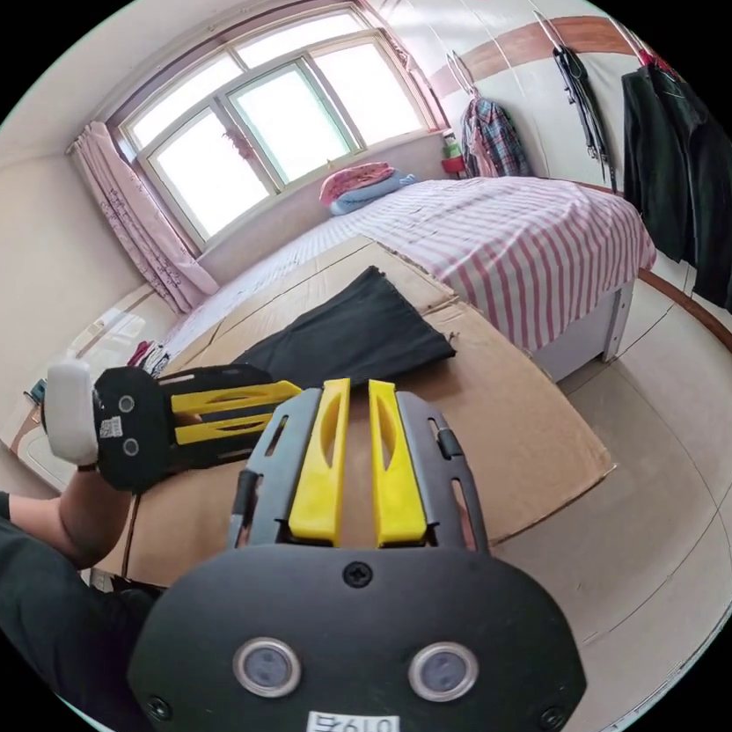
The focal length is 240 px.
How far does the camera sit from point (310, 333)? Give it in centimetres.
47 centimetres
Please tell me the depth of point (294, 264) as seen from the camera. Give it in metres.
1.38 metres
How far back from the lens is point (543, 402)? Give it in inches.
8 inches
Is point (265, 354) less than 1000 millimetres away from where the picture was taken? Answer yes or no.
yes
